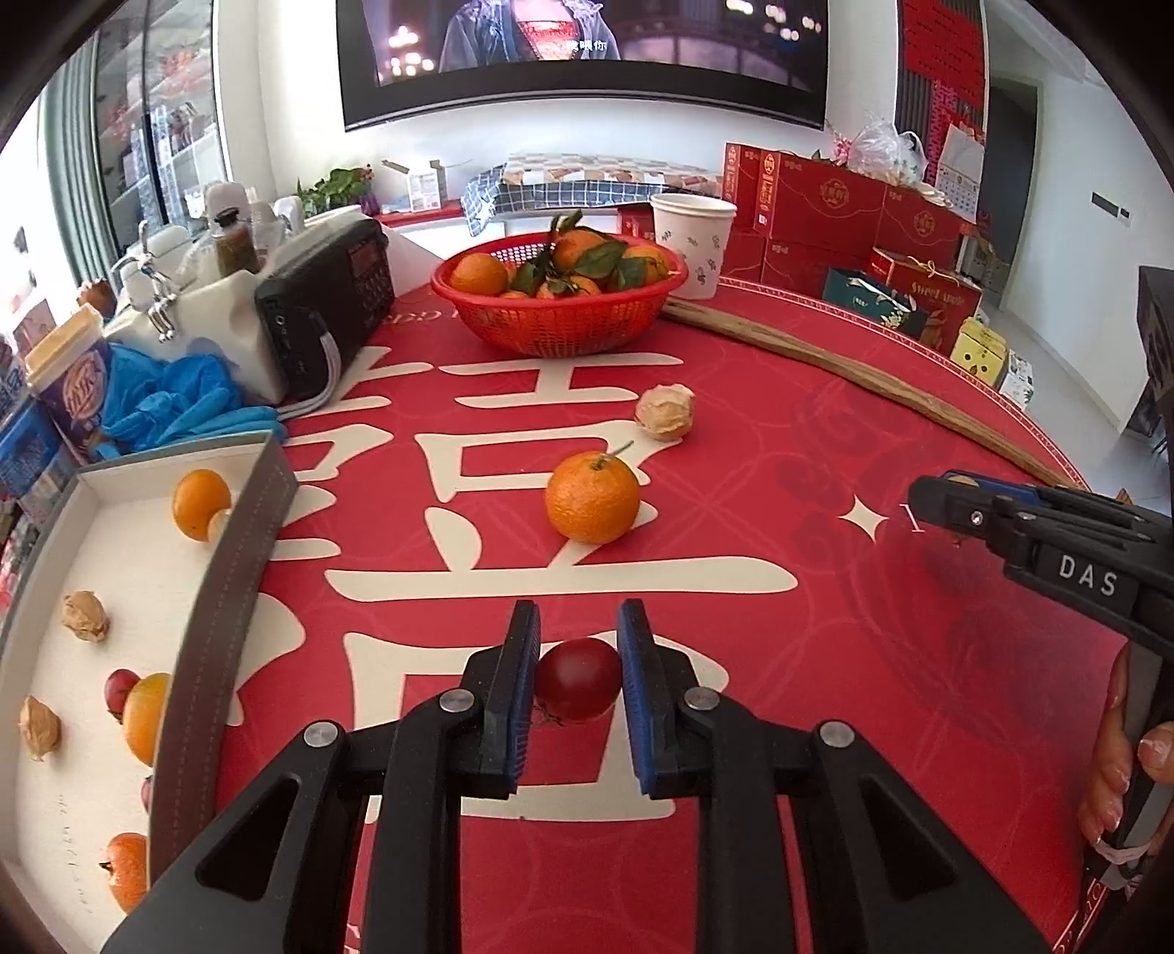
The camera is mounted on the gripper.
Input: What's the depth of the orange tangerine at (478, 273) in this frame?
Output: The z-distance from the camera to the orange tangerine at (478, 273) is 245mm.
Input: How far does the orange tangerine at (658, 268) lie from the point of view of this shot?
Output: The orange tangerine at (658, 268) sits 255mm from the camera.
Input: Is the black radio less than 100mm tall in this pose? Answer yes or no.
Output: Yes.
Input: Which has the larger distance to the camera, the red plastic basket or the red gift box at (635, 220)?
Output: Between the red plastic basket and the red gift box at (635, 220), the one lying at greater depth is the red gift box.
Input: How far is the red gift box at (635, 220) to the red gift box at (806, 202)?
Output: Taking depth into account, the red gift box at (635, 220) and the red gift box at (806, 202) are 526mm apart.
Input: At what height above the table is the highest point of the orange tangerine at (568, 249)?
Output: Measured up from the table, the highest point of the orange tangerine at (568, 249) is at 73mm.
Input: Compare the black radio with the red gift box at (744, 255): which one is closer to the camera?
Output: Comparing the black radio and the red gift box at (744, 255), the smaller distance from the camera belongs to the black radio.
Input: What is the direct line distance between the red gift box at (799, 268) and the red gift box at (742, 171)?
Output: The straight-line distance between the red gift box at (799, 268) and the red gift box at (742, 171) is 360mm.
